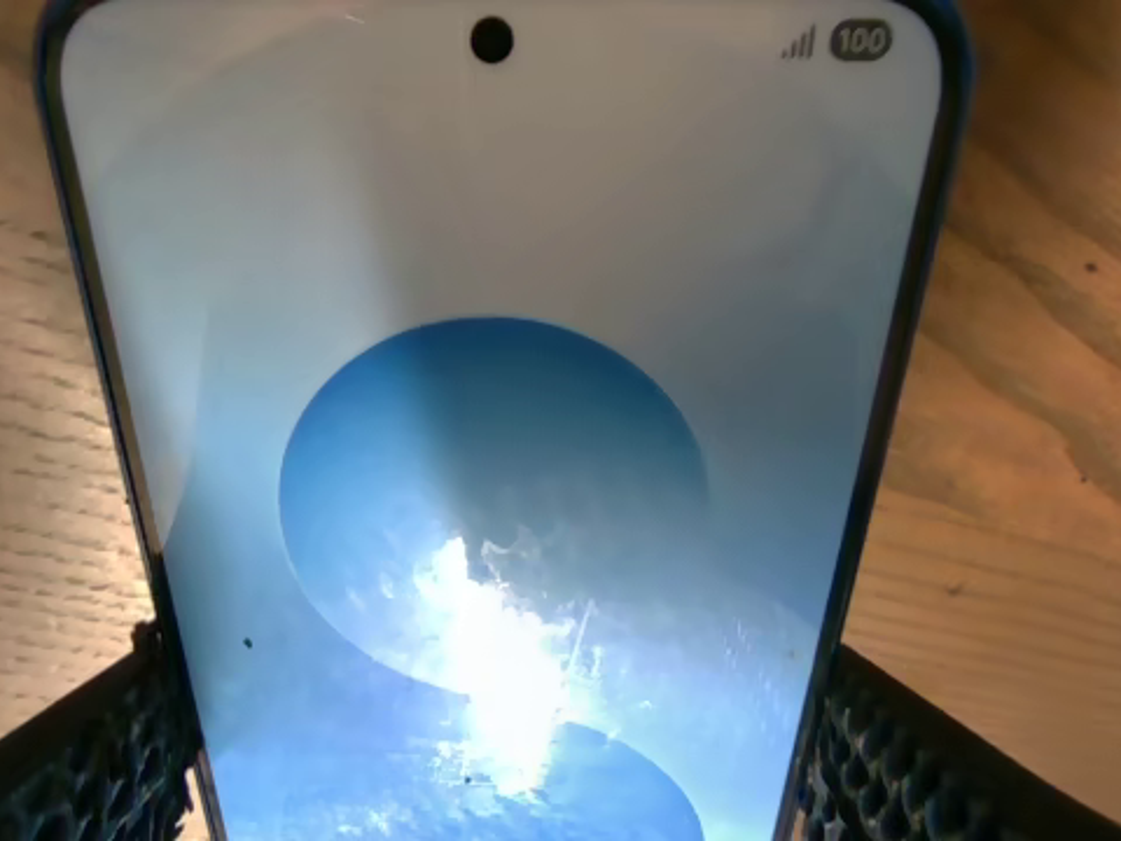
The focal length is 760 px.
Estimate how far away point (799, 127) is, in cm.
6.2
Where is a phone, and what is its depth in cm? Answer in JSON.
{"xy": [503, 241], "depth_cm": 6.6}
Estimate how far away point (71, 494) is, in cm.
10.0
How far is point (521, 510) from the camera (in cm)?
7.5
